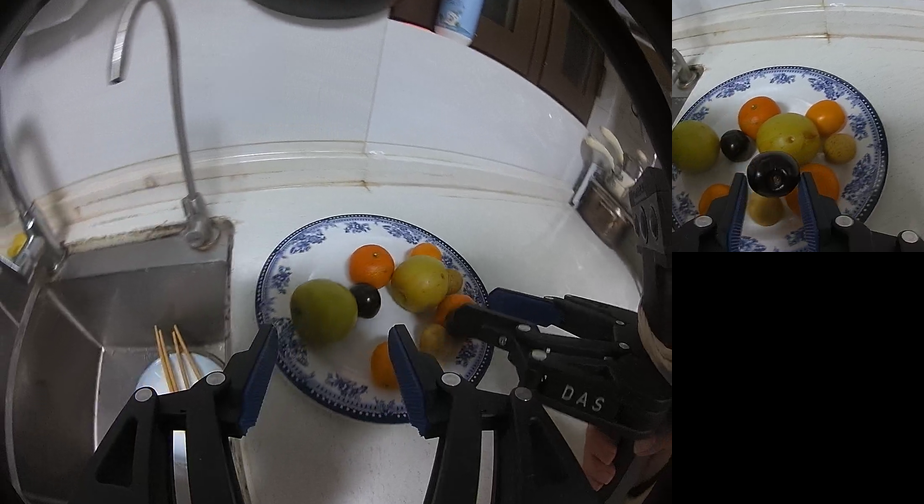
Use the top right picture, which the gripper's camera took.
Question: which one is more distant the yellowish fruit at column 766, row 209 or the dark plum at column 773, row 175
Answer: The yellowish fruit

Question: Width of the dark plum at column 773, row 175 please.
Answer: 2.7 cm

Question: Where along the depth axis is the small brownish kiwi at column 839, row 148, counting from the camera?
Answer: 17.1 cm

